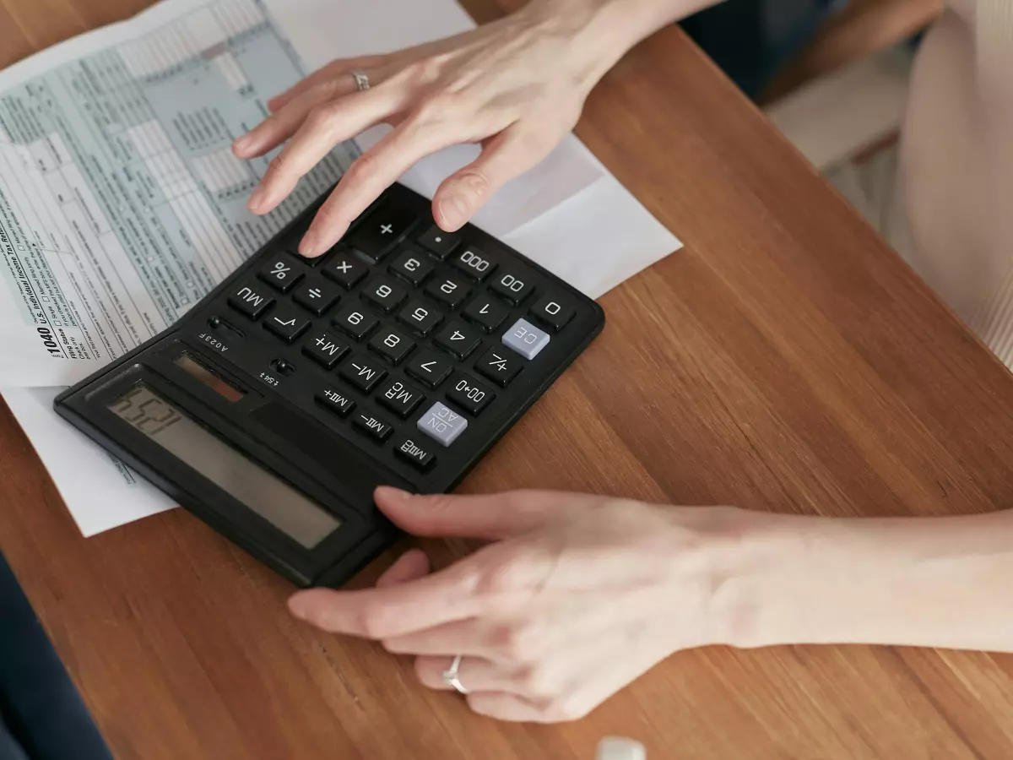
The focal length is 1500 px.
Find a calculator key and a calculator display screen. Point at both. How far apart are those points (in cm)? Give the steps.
Calculator key: at (381, 230), depth ≈ 76.8 cm
Calculator display screen: at (224, 466), depth ≈ 68.8 cm
Gap across the image ≈ 13.3 cm
Depth gap = 76.8 − 68.8 = 8.0 cm
Total distance = √(gap across the image² + depth gap²) = √(13.3² + 8.0²) = 15.5 cm
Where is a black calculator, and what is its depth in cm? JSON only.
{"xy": [338, 383], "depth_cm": 71.6}
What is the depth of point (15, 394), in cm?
71.2
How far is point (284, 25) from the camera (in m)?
0.89
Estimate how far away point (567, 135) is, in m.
0.84
